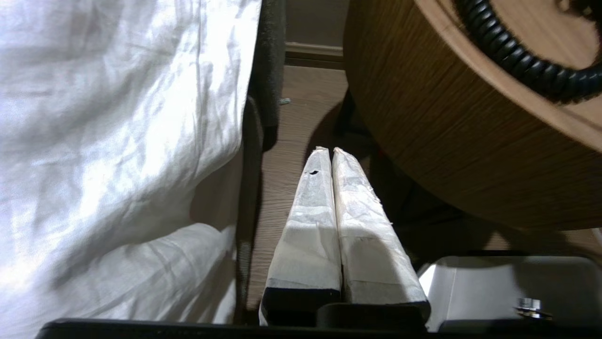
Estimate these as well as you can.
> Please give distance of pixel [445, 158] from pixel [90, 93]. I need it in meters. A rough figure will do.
~0.24 meters
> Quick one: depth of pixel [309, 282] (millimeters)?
~73 millimeters
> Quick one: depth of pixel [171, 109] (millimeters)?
~168 millimeters
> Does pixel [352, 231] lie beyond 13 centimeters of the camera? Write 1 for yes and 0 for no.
0
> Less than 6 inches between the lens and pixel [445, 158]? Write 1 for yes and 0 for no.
0
